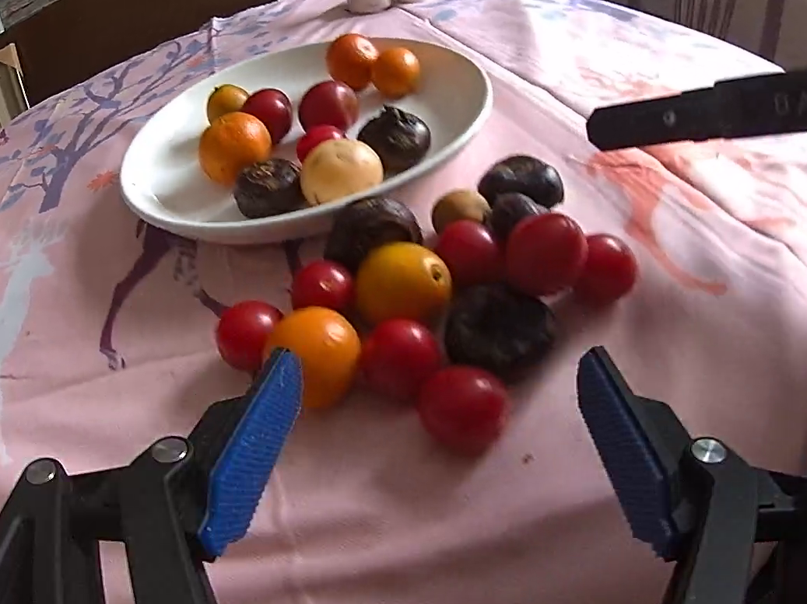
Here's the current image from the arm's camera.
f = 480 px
(1) To pick up the red tomato located at (546,247), how wide is it across, in cm? Answer in JSON.
Solution: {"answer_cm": 3.0}
(2) Which one is farther, camera-wise: the white plate or the red tomato located at (546,247)? Answer in JSON.
Solution: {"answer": "white plate"}
